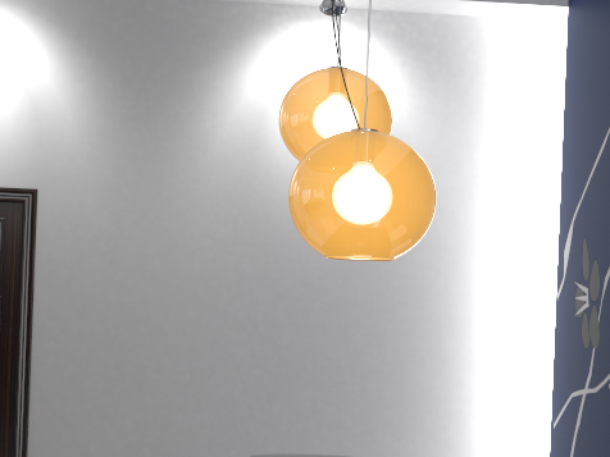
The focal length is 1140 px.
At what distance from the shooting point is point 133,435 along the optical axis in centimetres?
649

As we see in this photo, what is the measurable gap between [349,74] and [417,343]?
11.0ft

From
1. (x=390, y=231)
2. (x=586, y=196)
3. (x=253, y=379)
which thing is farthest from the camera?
(x=253, y=379)

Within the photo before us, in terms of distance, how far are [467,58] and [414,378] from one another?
1.91 m

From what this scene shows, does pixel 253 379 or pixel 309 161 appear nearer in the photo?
pixel 309 161

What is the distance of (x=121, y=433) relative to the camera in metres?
6.48

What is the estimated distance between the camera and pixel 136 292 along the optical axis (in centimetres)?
655

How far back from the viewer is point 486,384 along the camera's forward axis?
6.64 meters

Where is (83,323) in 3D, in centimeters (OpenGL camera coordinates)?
(-127, -55, -652)

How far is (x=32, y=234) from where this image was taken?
21.4 ft

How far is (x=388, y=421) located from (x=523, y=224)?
1.41m

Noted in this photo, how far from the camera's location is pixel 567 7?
6.54 meters

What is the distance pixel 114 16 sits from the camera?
667cm

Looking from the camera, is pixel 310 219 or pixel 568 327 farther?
pixel 568 327

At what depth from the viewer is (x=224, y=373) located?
655cm

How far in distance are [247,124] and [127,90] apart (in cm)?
72

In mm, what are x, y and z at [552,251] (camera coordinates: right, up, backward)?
(1468, -138, -6727)

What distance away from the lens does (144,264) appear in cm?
657

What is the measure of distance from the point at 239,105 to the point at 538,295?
208 cm

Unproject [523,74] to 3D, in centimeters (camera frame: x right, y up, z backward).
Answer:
(129, 90, -680)

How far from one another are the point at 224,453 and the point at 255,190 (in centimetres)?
154

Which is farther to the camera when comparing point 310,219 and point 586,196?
point 586,196

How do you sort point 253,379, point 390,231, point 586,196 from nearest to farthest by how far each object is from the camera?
1. point 390,231
2. point 586,196
3. point 253,379
